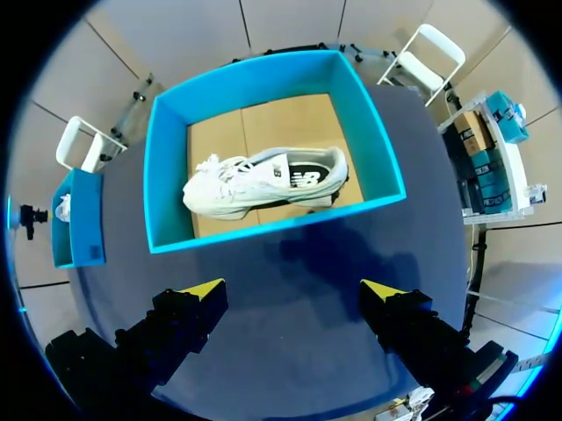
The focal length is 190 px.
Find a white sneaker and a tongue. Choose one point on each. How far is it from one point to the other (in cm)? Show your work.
White sneaker: at (225, 189), depth ≈ 25.7 cm
Tongue: at (272, 170), depth ≈ 25.3 cm
Gap across the image ≈ 7.5 cm
Depth gap = 25.7 - 25.3 = 0.4 cm
Straight-line distance = sqrt(gap across the image^2 + depth gap^2) = sqrt(7.5^2 + 0.4^2) = 7.5 cm
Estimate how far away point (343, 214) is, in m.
0.214
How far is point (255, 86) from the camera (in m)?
0.307
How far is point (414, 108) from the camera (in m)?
0.378
